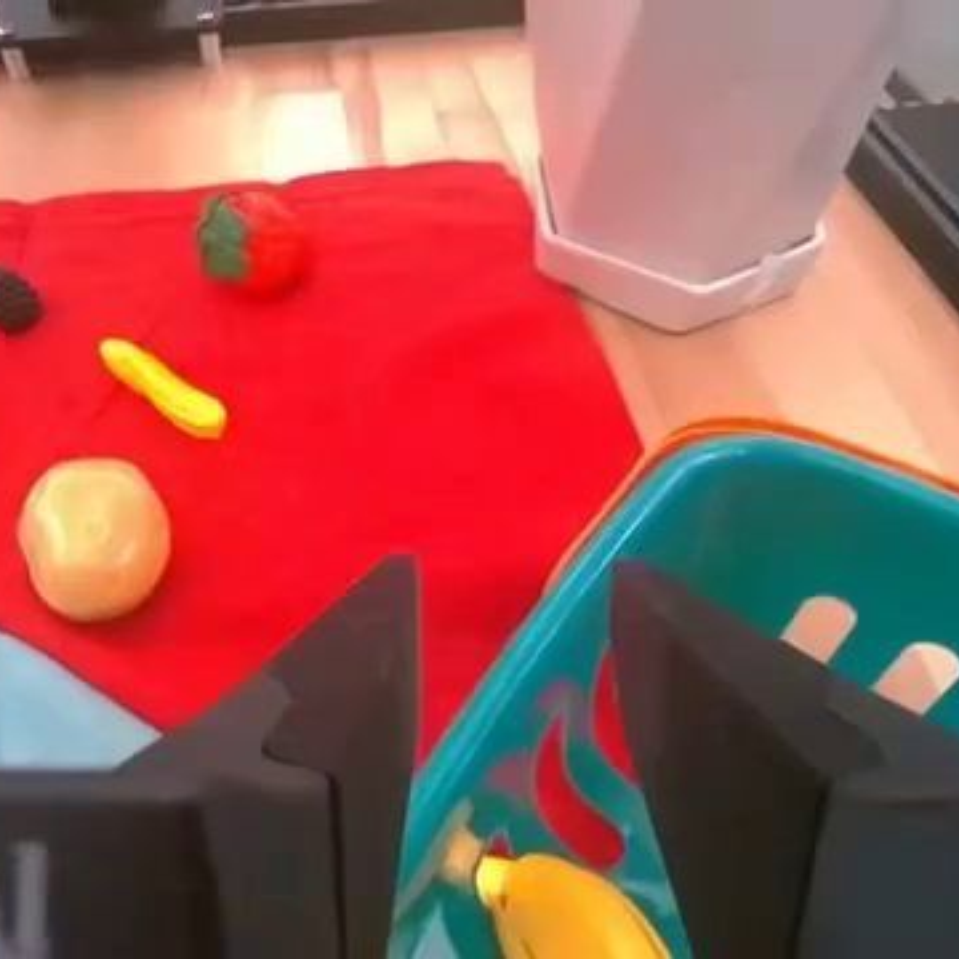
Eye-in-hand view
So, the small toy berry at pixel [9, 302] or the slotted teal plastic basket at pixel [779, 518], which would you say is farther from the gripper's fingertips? small toy berry
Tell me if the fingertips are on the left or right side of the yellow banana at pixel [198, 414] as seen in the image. right
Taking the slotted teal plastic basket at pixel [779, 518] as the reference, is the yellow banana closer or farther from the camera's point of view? farther
